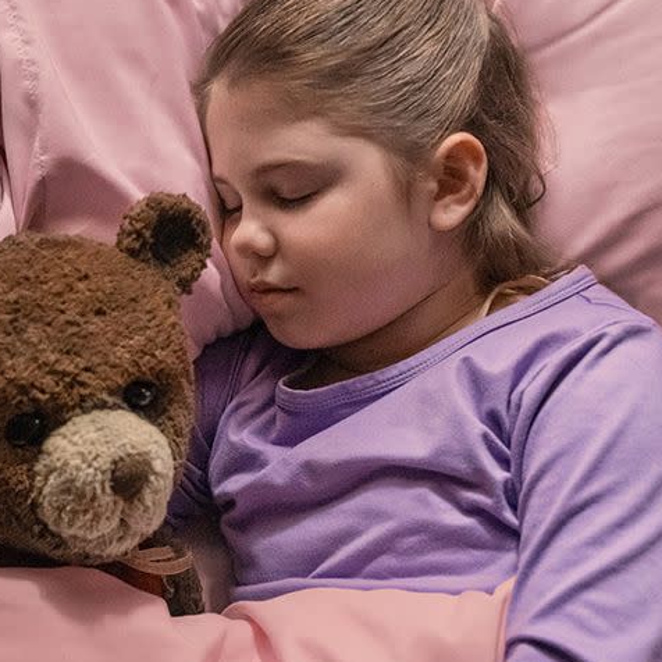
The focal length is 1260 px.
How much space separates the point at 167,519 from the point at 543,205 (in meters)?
0.40

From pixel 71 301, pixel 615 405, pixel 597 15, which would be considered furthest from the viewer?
pixel 597 15

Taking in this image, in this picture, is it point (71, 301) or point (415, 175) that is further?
point (415, 175)

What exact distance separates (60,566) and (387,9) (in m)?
0.49

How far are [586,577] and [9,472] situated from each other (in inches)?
14.5

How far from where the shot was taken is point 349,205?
95 centimetres

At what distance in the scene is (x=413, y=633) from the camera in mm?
832

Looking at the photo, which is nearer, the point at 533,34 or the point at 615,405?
the point at 615,405

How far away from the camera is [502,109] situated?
1018mm

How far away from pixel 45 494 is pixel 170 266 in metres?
0.19

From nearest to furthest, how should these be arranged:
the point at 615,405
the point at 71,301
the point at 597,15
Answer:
the point at 71,301
the point at 615,405
the point at 597,15

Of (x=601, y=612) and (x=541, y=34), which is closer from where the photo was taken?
(x=601, y=612)

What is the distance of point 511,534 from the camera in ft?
2.99

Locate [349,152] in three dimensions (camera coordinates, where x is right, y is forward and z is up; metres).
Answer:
(0.01, 0.95, 0.13)

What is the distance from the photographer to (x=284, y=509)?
982 millimetres

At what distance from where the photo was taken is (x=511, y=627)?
828 millimetres

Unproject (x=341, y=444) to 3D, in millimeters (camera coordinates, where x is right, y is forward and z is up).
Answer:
(8, 955, -86)

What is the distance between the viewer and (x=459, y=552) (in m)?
0.91

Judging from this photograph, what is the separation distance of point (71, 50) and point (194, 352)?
25cm

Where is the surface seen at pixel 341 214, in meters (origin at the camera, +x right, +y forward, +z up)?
(0.01, 0.94, 0.09)

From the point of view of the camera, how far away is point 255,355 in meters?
1.06

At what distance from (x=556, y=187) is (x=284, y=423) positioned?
0.29 metres

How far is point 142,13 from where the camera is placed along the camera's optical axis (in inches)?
39.2
